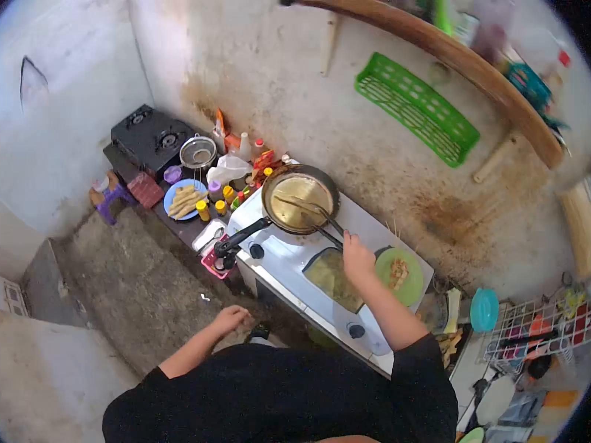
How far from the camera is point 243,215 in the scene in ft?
2.400

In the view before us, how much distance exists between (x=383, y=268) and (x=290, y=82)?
26.76 inches

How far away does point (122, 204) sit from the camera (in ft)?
4.549

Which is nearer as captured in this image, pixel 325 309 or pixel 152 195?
pixel 325 309

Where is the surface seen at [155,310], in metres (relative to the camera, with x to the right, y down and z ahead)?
(-0.882, 0.567, 1.164)

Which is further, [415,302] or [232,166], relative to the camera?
[232,166]

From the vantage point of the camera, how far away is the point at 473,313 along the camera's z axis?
568 millimetres

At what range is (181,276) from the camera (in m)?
1.308

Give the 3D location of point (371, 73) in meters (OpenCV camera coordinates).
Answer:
(0.192, -0.360, 0.447)

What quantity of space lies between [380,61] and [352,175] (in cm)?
42.8

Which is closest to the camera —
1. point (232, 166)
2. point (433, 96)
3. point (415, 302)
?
point (433, 96)

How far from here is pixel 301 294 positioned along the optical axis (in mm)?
700

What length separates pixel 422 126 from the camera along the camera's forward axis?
1.404 ft

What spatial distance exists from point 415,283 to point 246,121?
0.944 meters

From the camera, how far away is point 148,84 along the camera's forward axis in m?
1.174

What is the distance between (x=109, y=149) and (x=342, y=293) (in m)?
1.805

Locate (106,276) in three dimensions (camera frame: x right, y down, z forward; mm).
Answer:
(-1362, 398, 1189)

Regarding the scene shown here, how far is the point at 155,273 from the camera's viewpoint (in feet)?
4.232

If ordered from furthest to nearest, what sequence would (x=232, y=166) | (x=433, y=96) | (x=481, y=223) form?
(x=232, y=166) → (x=481, y=223) → (x=433, y=96)

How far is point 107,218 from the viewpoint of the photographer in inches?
54.01

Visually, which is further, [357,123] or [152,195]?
[152,195]

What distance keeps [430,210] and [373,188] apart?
0.219m

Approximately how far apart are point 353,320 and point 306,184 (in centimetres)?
48.4
